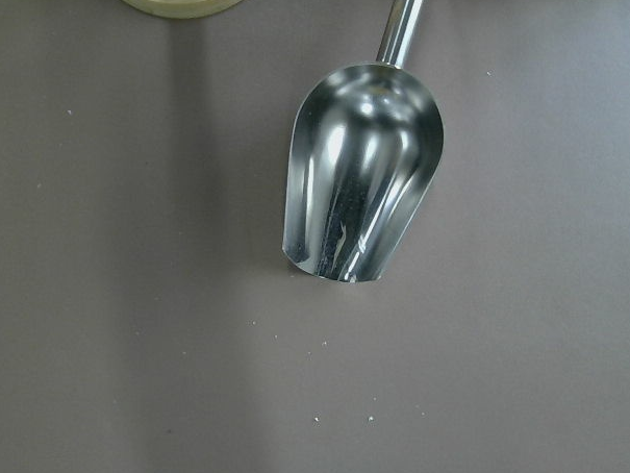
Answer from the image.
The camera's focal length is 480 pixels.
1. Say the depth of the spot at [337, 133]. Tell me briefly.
Measured from the camera, the spot at [337, 133] is 320 mm away.
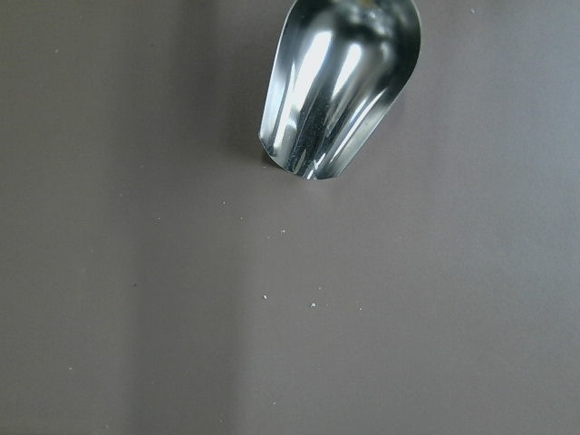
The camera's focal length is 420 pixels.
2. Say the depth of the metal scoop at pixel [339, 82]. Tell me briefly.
Measured from the camera, the metal scoop at pixel [339, 82] is 314 mm away.
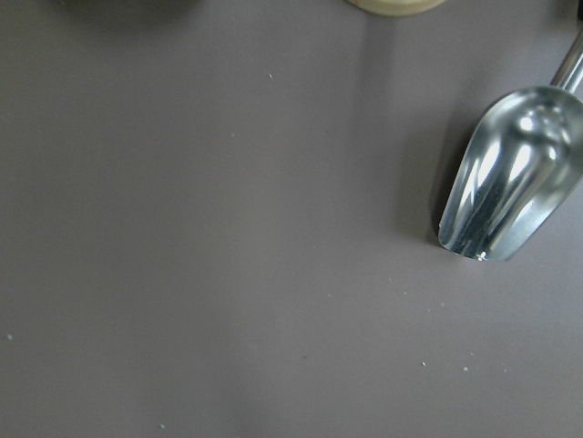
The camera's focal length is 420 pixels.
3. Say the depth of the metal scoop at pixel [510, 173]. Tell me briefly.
Measured from the camera, the metal scoop at pixel [510, 173] is 328 mm away.
